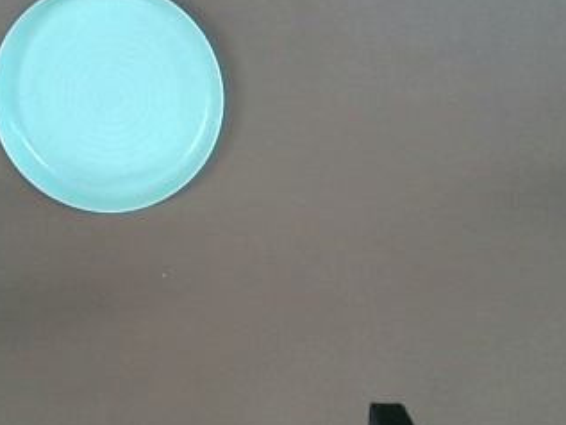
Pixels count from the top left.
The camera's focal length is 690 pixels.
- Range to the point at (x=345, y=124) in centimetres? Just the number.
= 57.6
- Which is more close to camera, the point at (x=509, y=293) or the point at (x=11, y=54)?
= point at (x=11, y=54)
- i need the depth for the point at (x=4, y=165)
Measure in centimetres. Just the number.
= 55.3
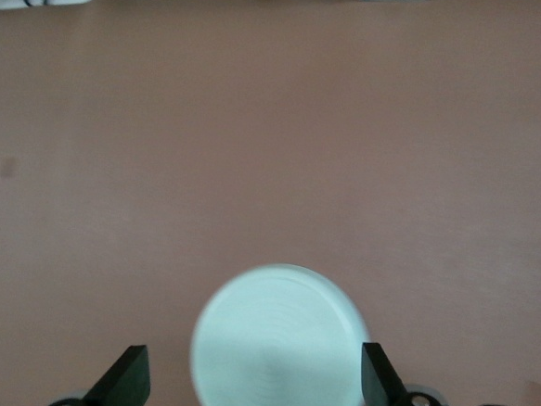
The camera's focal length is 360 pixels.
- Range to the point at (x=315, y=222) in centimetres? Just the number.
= 38.6
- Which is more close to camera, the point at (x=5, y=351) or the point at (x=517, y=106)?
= point at (x=517, y=106)
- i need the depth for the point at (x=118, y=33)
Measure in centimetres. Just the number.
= 54.7
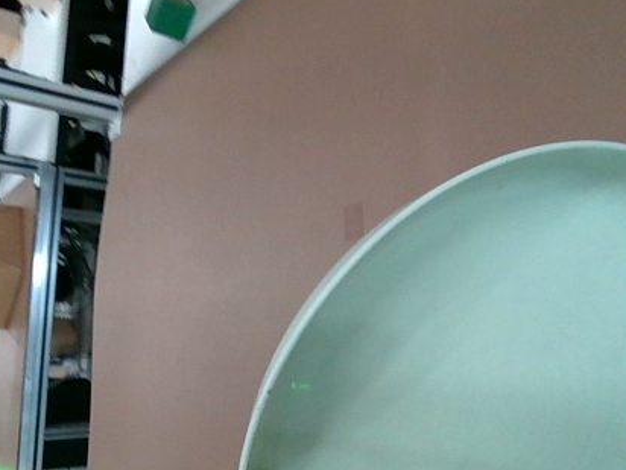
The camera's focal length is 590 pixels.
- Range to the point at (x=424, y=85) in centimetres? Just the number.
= 43.6
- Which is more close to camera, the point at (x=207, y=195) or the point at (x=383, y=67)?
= point at (x=383, y=67)
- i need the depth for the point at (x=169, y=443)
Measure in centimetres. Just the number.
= 70.9
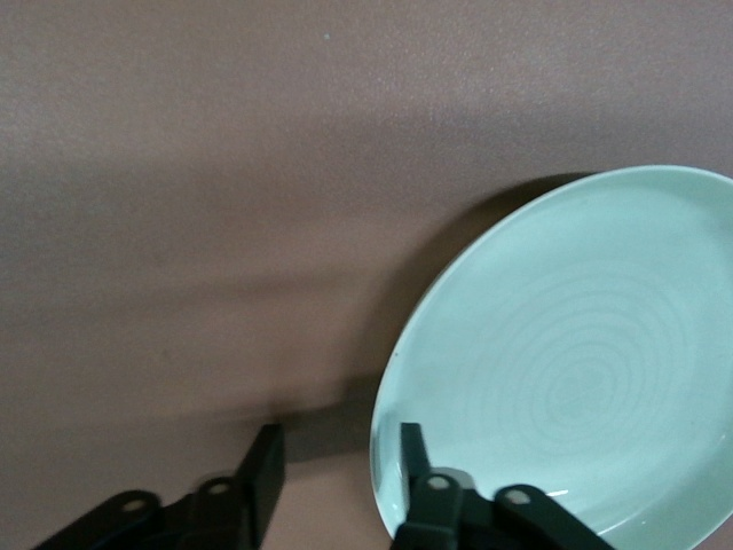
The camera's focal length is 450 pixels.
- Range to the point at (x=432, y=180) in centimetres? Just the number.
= 14.4
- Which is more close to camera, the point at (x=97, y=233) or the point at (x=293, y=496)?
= point at (x=97, y=233)
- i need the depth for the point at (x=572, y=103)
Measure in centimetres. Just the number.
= 14.6
